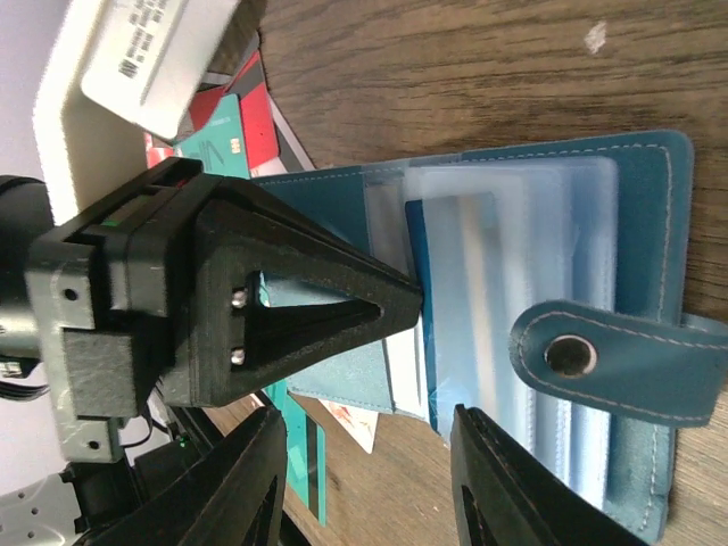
Query: Which way is the teal card at (216, 145) from the fingertips, left or right, and how far?
Result: 3.7 in left
Query: What's the remaining forward stroke to the teal card at (216, 145)?
Result: 8.3 in
Query: To point directly at the teal card at (216, 145), which way does the arm need to shift in the wrist camera view, upward or downward?
Result: Up
